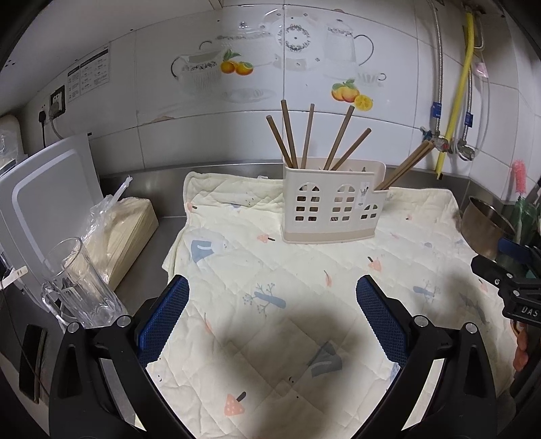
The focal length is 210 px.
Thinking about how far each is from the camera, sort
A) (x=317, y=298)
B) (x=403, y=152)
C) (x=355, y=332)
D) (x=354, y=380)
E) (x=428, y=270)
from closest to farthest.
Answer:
(x=354, y=380), (x=355, y=332), (x=317, y=298), (x=428, y=270), (x=403, y=152)

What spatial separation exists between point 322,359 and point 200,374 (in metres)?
0.142

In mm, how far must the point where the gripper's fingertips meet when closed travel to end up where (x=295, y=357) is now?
148

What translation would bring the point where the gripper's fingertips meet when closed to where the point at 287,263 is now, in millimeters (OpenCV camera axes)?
(24, 39, 206)

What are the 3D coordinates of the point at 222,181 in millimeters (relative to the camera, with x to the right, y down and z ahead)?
(-101, -75, 407)

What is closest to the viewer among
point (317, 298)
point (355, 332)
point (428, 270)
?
point (355, 332)

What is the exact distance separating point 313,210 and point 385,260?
6.44 inches

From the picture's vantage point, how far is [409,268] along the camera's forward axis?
1.022 ft

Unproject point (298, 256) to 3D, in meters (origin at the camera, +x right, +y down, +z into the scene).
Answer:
(0.043, 0.065, 0.349)

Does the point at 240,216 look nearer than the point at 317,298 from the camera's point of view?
No

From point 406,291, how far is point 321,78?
0.427 metres

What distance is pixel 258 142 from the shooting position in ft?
1.380

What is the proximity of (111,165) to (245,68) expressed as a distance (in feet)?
1.335

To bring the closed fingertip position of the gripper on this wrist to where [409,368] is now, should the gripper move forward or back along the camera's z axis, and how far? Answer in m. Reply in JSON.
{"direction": "back", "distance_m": 0.089}

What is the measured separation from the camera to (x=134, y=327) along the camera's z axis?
6.1cm

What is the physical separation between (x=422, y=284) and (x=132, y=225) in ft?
1.779

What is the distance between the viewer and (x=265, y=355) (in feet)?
0.669

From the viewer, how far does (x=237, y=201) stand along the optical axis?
43.0 cm

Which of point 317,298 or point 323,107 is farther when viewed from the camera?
point 323,107

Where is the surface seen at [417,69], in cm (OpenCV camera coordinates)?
(35.2, -36.4, 31.4)

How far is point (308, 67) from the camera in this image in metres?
0.336

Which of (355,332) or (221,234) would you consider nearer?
(355,332)

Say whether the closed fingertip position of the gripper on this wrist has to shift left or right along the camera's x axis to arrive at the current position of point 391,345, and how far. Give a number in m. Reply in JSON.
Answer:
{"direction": "right", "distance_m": 0.049}

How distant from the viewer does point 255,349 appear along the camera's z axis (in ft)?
0.689

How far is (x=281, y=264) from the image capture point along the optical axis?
0.333 meters

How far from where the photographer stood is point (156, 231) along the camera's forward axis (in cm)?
41.7

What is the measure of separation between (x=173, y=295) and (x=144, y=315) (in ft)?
0.067
